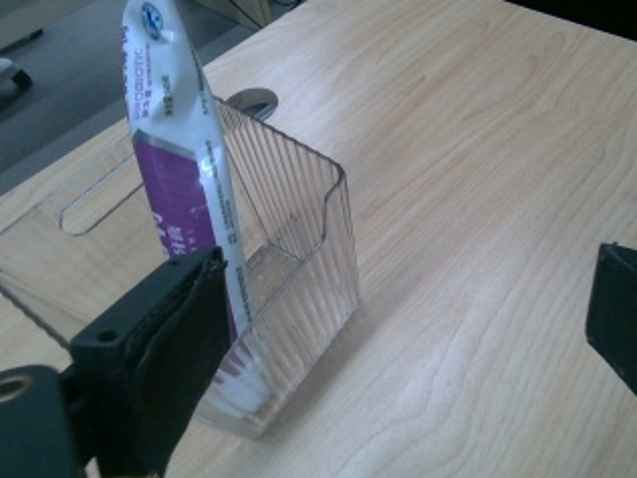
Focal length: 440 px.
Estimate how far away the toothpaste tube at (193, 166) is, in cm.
18.1
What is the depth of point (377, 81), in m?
0.367
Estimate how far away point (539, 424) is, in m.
0.212
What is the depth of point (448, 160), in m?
0.309
